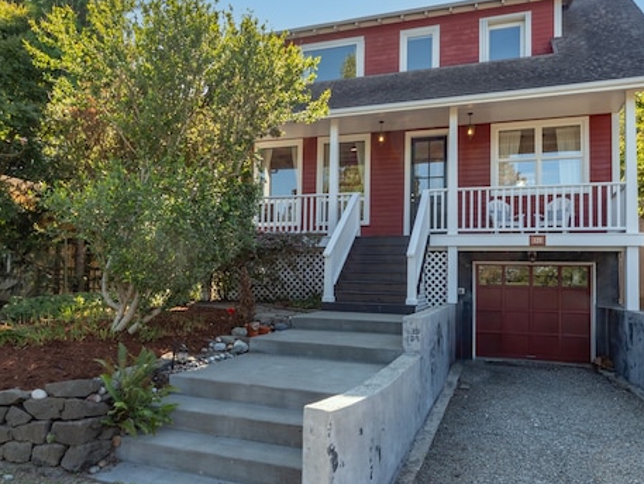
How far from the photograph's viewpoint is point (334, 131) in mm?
9925

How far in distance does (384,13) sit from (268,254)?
7.41m

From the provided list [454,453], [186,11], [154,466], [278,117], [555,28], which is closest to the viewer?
[154,466]

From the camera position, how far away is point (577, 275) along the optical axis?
31.3ft

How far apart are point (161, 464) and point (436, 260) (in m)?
6.78

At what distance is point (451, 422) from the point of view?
555cm

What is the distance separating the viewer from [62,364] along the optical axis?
4.45 metres

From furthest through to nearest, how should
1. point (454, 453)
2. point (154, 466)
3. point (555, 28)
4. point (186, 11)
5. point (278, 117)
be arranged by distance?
point (555, 28), point (278, 117), point (186, 11), point (454, 453), point (154, 466)

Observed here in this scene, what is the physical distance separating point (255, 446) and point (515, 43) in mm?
11045

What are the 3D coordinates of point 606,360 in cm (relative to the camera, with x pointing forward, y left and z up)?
(869, -508, -214)

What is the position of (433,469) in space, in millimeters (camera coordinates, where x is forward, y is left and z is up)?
(4251, -1002, -2068)

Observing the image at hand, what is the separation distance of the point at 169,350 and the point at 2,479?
2011 millimetres

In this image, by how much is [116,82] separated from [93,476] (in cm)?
466

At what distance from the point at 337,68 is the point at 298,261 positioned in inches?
232

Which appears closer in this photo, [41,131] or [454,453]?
[454,453]

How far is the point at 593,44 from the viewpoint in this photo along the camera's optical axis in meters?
10.3

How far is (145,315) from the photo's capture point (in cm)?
593

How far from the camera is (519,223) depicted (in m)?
9.05

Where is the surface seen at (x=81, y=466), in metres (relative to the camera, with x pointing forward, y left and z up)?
(3.75, 2.05, -1.91)

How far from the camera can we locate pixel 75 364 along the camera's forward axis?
4457 mm

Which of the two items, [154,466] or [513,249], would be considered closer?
[154,466]

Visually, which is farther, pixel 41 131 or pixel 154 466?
pixel 41 131

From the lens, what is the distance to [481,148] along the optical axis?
10644 millimetres
